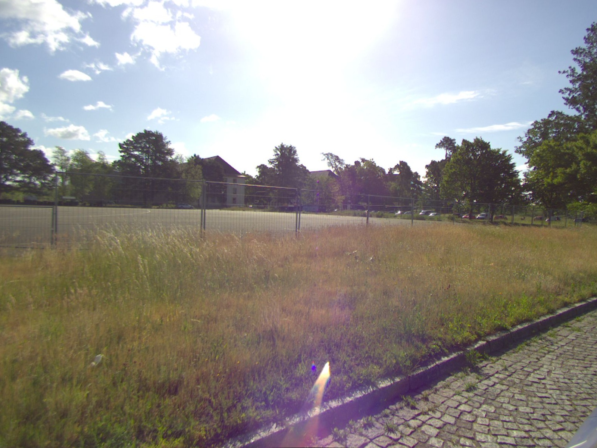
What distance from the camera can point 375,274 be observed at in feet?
21.4

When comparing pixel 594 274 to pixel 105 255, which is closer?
pixel 105 255

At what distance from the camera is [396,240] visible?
10254mm

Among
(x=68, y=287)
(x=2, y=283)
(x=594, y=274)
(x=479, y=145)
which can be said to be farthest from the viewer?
(x=479, y=145)

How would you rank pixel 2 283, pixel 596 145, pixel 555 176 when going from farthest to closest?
pixel 555 176 → pixel 596 145 → pixel 2 283

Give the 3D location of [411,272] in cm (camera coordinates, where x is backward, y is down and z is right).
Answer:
(-684, 87, 212)

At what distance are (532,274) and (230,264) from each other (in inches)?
236

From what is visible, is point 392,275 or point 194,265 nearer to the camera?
point 194,265

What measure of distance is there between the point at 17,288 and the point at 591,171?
4489 centimetres

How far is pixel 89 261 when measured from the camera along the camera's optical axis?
541cm

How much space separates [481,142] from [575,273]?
47.1m

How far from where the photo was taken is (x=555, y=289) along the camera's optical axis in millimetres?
6538

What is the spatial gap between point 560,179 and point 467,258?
38.4 meters

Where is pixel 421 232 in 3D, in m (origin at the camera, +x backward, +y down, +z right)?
(-10.47, 0.24, 3.52)

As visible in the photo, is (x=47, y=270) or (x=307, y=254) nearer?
(x=47, y=270)

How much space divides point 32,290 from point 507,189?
2010 inches

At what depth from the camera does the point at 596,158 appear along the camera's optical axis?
37478 millimetres

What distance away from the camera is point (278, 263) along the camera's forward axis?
7.03m

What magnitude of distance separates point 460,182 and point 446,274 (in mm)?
49175

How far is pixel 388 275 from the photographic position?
6.56m

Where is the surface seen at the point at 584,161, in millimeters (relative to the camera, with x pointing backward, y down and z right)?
(-35780, -6004, 28637)

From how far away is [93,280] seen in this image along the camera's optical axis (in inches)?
196

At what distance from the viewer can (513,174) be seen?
4664cm
